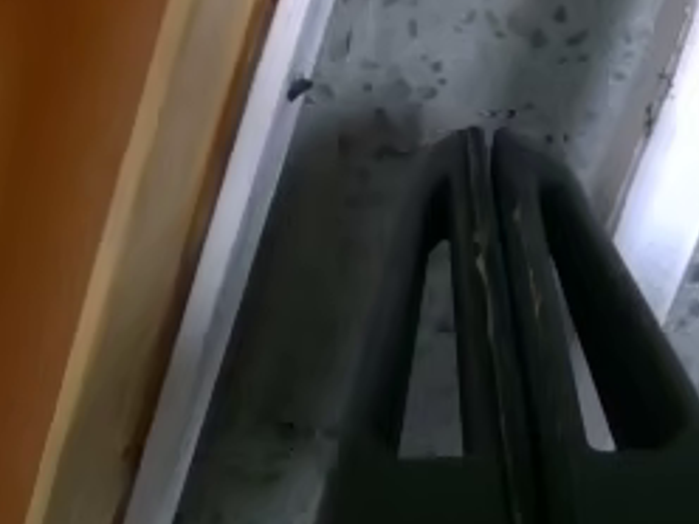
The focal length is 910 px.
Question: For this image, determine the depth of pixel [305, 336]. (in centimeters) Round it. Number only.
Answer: 16

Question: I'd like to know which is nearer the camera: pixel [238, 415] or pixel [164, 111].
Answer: pixel [164, 111]

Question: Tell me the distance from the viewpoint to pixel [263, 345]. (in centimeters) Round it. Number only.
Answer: 16

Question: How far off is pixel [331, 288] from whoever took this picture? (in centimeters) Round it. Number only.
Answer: 16

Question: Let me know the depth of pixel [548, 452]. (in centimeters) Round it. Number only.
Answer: 8

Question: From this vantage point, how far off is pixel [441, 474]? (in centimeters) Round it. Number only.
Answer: 8

